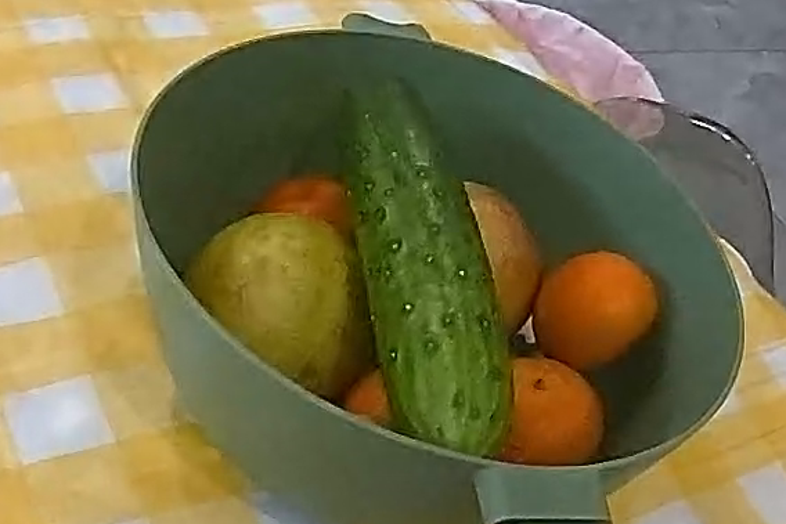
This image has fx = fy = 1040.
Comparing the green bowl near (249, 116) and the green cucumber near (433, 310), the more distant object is the green bowl.
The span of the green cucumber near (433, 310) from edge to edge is 3.5 cm.
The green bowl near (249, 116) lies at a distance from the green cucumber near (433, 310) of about 11.5 cm.
